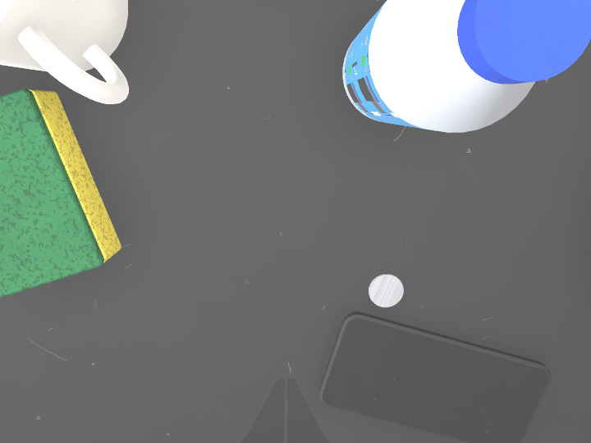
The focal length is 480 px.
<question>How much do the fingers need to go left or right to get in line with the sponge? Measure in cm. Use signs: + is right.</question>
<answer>-13.8</answer>
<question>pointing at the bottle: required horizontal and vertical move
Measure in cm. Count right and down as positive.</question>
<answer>(4.7, -11.1)</answer>
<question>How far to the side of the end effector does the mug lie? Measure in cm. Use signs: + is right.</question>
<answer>-10.5</answer>
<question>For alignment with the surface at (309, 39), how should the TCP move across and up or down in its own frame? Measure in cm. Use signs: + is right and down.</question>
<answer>(1.4, -13.8)</answer>
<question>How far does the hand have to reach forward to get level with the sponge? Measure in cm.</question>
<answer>11.6</answer>
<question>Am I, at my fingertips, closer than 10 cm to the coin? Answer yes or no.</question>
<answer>No</answer>
